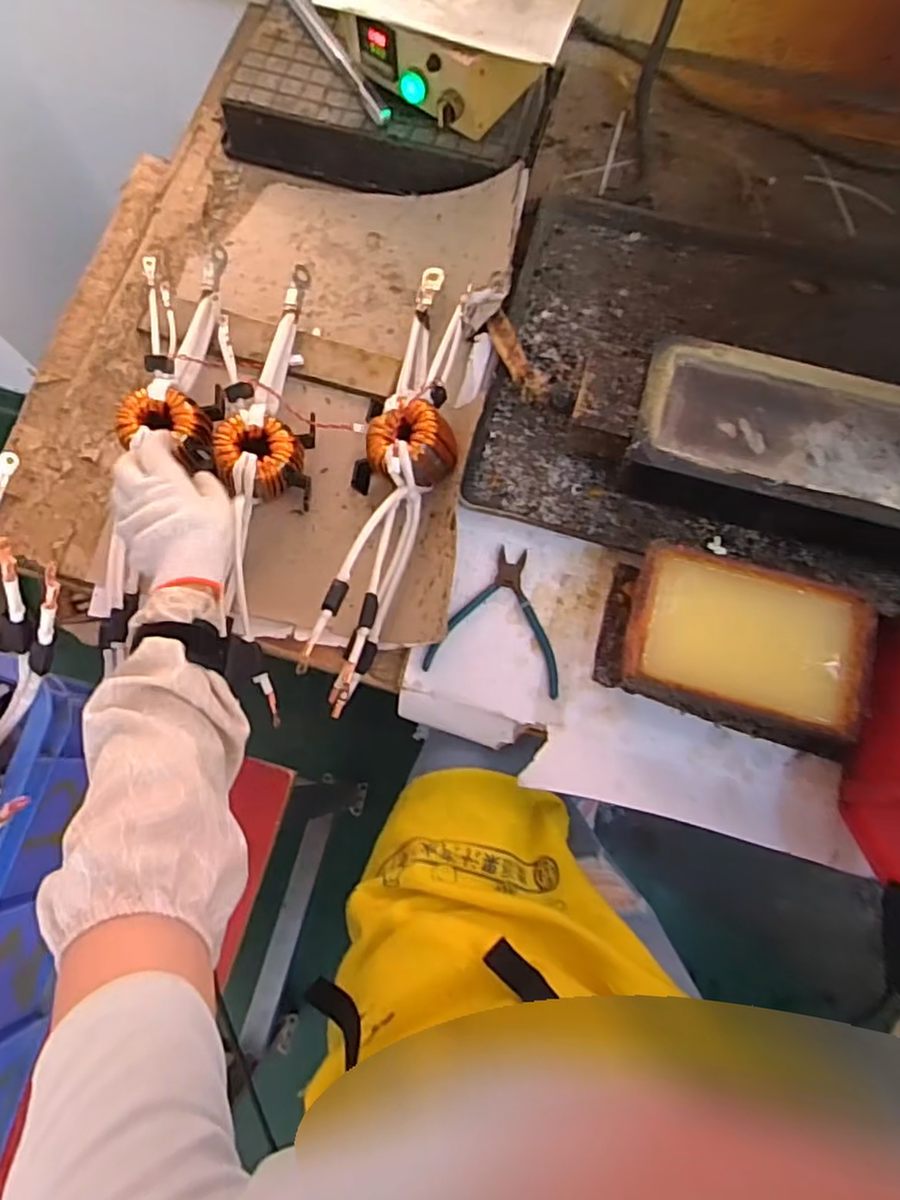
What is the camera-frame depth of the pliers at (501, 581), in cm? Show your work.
Opposite edges: (501, 546), (555, 700)
Physical size across the line of sight ≈ 15.6 cm
Size in pixels = sqrt((555 - 501)^2 + (700 - 546)^2) = 163 px
Focal length ≈ 630 px
Distance from the camera = focal length * physical size / size in pixels = 630 * 15.6 / 163 = 60.3 cm
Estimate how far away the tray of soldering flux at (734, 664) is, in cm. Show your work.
Opposite edges: (604, 607), (870, 679)
Physical size across the line of sight ≈ 24.9 cm
Size in pixels = sqrt((870 - 604)^2 + (679 - 607)^2) = 276 px
Distance from the camera = focal length * physical size / size in pixels = 630 * 24.9 / 276 = 56.8 cm
